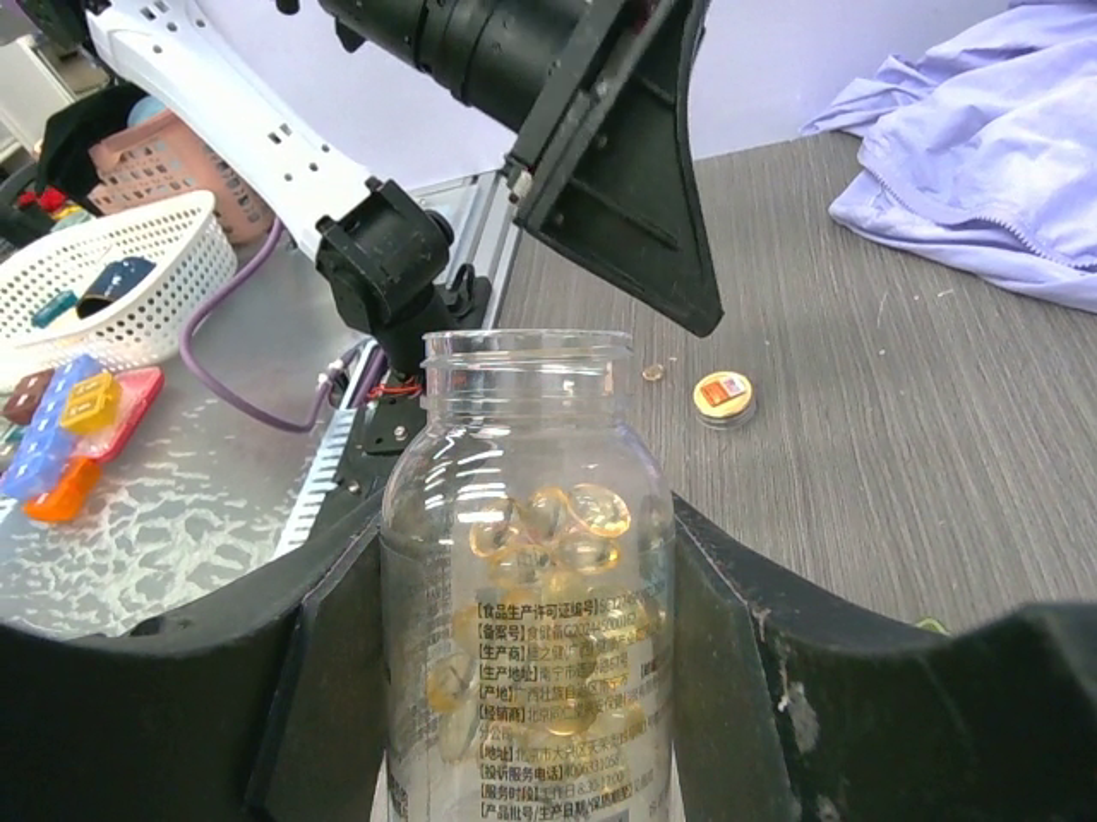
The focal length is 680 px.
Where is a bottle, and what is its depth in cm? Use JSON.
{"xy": [527, 518], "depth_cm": 9.7}
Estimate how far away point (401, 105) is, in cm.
72.7
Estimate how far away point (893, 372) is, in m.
0.418
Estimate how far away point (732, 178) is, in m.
0.613
